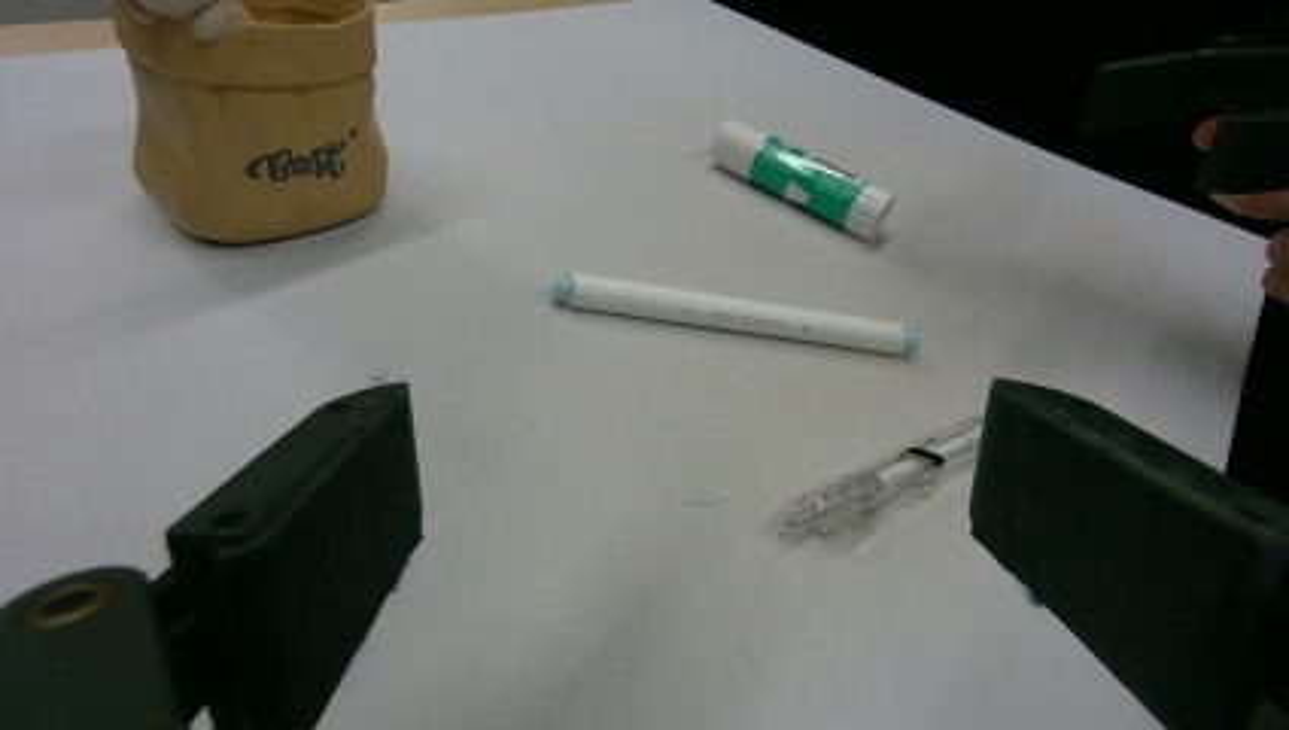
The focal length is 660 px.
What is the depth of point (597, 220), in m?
0.297
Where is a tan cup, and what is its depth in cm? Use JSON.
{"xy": [262, 159], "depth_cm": 21.8}
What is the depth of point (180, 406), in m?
0.182
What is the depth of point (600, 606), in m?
0.163
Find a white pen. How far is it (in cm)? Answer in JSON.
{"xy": [606, 296], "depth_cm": 24.3}
